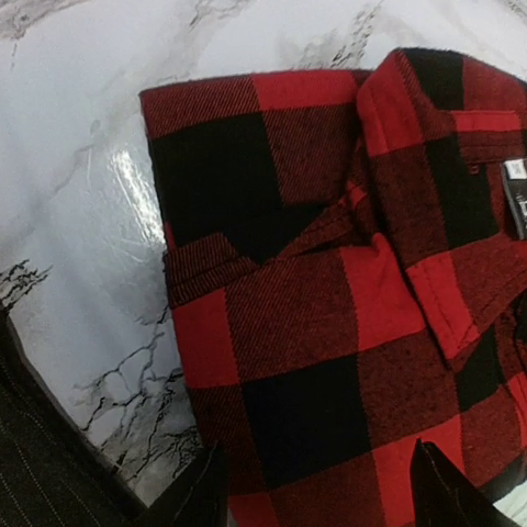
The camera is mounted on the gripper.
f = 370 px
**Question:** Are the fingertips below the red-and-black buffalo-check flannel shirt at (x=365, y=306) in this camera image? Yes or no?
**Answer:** Yes

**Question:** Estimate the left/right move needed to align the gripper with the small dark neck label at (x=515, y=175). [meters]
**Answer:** Right by 0.087 meters

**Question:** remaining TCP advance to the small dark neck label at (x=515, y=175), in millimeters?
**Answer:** 88 millimeters

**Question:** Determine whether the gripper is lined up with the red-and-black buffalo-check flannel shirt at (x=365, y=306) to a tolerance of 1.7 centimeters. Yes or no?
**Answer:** No

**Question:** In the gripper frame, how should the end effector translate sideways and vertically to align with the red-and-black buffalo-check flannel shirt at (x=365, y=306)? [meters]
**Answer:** Right by 0.014 meters / up by 0.028 meters

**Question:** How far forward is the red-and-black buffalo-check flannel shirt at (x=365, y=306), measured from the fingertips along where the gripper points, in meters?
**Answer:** 0.038 meters

